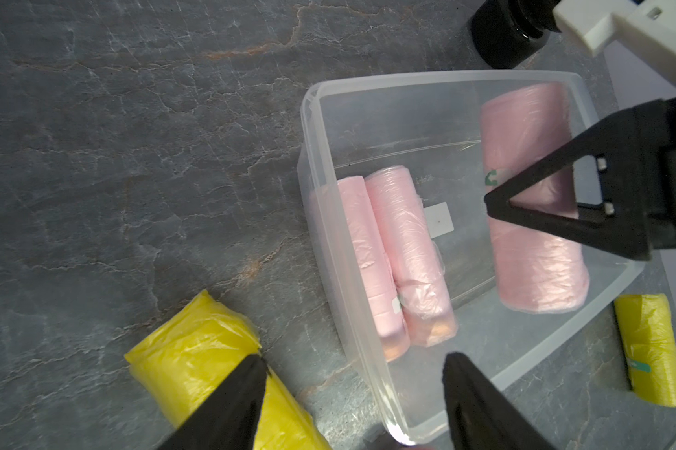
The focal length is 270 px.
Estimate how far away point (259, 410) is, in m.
0.09
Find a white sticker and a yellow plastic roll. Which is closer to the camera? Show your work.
White sticker: at (437, 212), depth ≈ 28.4 cm
Yellow plastic roll: at (644, 317), depth ≈ 34.9 cm
Depths: 28.4 < 34.9
Answer: white sticker
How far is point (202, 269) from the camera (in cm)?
19.2
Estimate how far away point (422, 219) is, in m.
0.22
